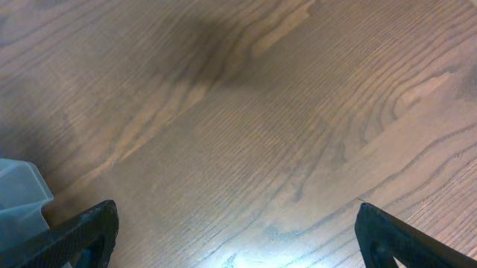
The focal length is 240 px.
**Compared with the jaws, is the container located at (18, 194) on the left or the right?**
left

**Tell me how much farther the gripper must advance to line up with the container located at (18, 194). In meters, please. Digits only.**
0.170

